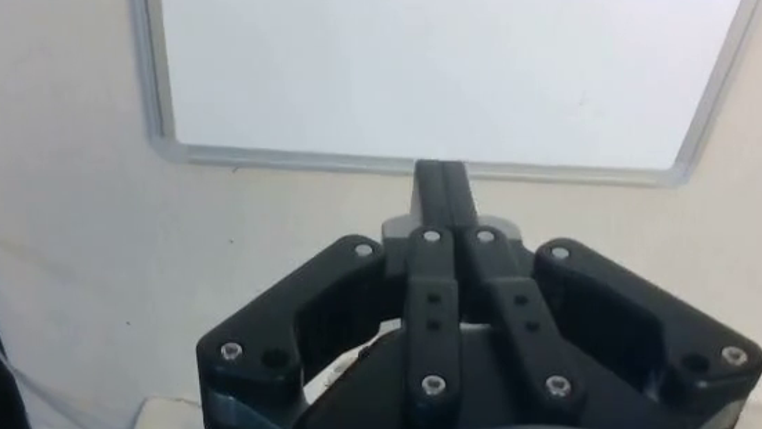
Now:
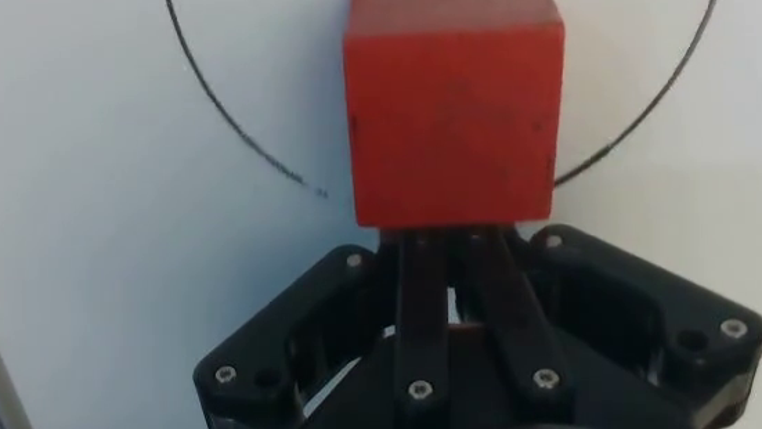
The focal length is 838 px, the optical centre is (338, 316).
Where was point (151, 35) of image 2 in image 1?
out of view
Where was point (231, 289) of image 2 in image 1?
out of view
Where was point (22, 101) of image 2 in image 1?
out of view
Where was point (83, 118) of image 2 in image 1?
out of view
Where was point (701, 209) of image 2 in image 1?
out of view
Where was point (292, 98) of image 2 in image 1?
out of view
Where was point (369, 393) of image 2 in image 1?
moved
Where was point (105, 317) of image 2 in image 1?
out of view
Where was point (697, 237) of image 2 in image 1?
out of view
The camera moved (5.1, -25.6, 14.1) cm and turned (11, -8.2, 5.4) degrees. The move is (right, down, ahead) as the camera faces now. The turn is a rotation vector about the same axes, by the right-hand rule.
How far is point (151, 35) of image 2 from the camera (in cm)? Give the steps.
Match in image 1: out of view, so can't triangulate
Depth ≈ 24.0 cm
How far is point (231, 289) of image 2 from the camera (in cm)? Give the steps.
Match in image 1: out of view, so can't triangulate
Depth ≈ 28.9 cm
